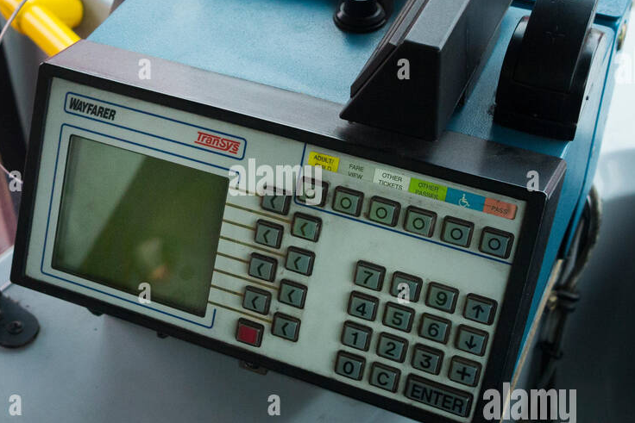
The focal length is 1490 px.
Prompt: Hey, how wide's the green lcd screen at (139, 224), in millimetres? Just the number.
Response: 93

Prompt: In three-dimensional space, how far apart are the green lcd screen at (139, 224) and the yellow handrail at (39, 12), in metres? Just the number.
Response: 0.306

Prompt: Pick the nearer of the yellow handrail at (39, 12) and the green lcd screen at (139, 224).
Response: green lcd screen

